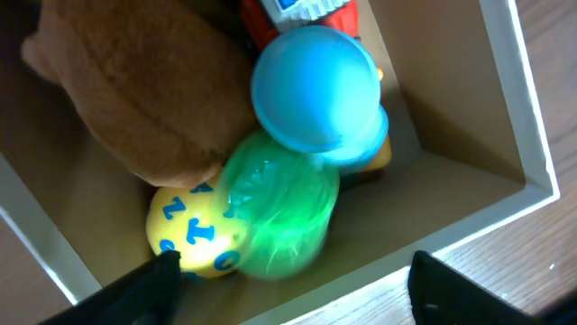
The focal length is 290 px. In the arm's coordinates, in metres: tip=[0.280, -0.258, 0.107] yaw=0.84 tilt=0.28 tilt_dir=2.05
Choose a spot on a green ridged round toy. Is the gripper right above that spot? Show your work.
Green ridged round toy: pixel (279, 184)
Going straight down, the gripper lands at: (280, 226)
Error right in the picture ≈ -0.001 m
Error up in the picture ≈ 0.019 m
Picture right, in the arm's axes = (cos(yaw), sin(yaw)) = (cos(0.84), sin(0.84)) = (0.667, 0.745)
Picture up, in the arm's axes = (-sin(yaw), cos(yaw)) = (-0.745, 0.667)
Move = error right · picture right + error up · picture up = -0.001 · (0.667, 0.745) + 0.019 · (-0.745, 0.667) = (-0.015, 0.012) m
Goal = tip + move = (0.280, -0.258) + (-0.015, 0.012) = (0.265, -0.246) m
Distance to move = √((-0.015)² + 0.012²) = 0.019 m
Lined up (within 0.02 m)? 0.019 < 0.02, so yes
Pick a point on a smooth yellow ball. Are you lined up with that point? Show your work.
Smooth yellow ball: pixel (189, 228)
Going straight down, the gripper lands at: (280, 226)
Error right in the picture ≈ -0.043 m
Error up in the picture ≈ -0.008 m
Picture right, in the arm's axes = (cos(yaw), sin(yaw)) = (cos(0.84), sin(0.84)) = (0.667, 0.745)
Picture up, in the arm's axes = (-sin(yaw), cos(yaw)) = (-0.745, 0.667)
Move = error right · picture right + error up · picture up = -0.043 · (0.667, 0.745) + (-0.008) · (-0.745, 0.667) = (-0.023, -0.037) m
Goal = tip + move = (0.280, -0.258) + (-0.023, -0.037) = (0.257, -0.295) m
Distance to move = √((-0.023)² + (-0.037)²) = 0.044 m
Lined up (within 0.02 m)? 0.044 ≥ 0.02, so no
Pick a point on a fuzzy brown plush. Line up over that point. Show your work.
Fuzzy brown plush: pixel (149, 69)
Going straight down, the gripper lands at: (280, 226)
Error right in the picture ≈ -0.051 m
Error up in the picture ≈ 0.064 m
Picture right, in the arm's axes = (cos(yaw), sin(yaw)) = (cos(0.84), sin(0.84)) = (0.667, 0.745)
Picture up, in the arm's axes = (-sin(yaw), cos(yaw)) = (-0.745, 0.667)
Move = error right · picture right + error up · picture up = -0.051 · (0.667, 0.745) + 0.064 · (-0.745, 0.667) = (-0.082, 0.005) m
Goal = tip + move = (0.280, -0.258) + (-0.082, 0.005) = (0.198, -0.253) m
Distance to move = √((-0.082)² + 0.005²) = 0.082 m
Lined up to begin with (within 0.02 m)? 0.082 ≥ 0.02, so no
